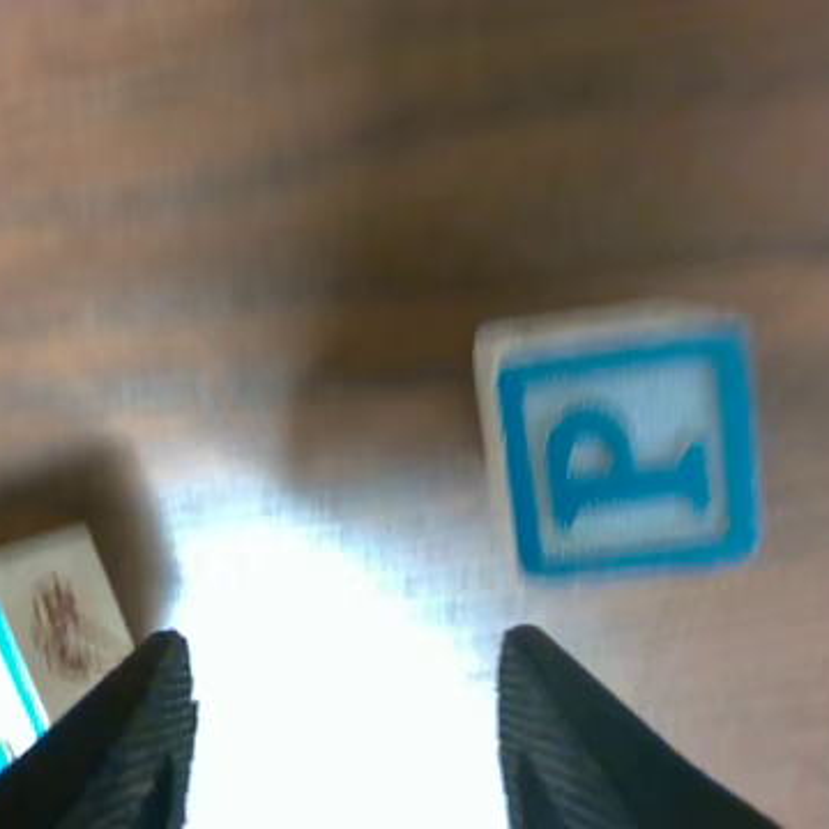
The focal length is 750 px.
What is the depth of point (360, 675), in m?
0.132
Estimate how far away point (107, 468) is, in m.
0.130
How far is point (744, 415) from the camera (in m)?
0.088
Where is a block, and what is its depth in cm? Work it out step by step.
Position in the image: (611, 388)
Edges: (486, 447), (755, 431)
Span in the image = sqrt((755 - 486)^2 + (447 - 431)^2) = 269 px
Physical span ≈ 3.2 cm
Distance = focal length * physical span / span in the image = 750 * 3.2 / 269 = 8.9 cm
